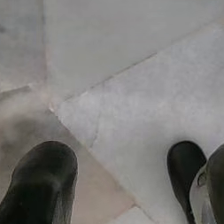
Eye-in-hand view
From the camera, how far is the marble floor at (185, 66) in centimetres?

Around 59.1 centimetres

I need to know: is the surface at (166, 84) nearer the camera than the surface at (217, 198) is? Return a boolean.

False

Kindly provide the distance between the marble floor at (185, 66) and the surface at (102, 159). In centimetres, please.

Around 20.6 centimetres

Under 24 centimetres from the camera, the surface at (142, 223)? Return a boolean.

False

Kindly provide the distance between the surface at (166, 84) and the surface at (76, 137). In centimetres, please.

Around 17.4 centimetres

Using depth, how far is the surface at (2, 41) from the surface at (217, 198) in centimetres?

Around 58.2 centimetres

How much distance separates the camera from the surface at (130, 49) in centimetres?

Around 59.8 centimetres

